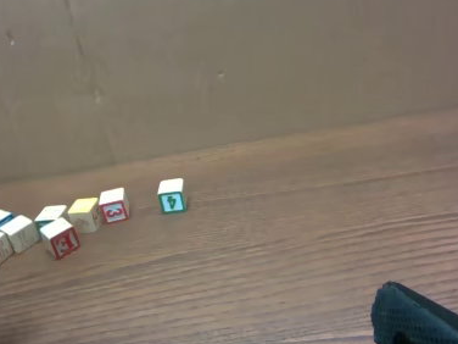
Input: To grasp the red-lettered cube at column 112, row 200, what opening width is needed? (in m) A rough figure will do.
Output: roughly 0.04 metres
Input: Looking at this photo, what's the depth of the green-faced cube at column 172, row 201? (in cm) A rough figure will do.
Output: It's about 48 centimetres away.
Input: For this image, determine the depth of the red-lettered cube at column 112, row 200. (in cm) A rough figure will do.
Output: Its depth is about 48 centimetres.
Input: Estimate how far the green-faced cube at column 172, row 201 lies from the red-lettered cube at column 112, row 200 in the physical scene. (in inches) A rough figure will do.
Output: Just about 3 inches.
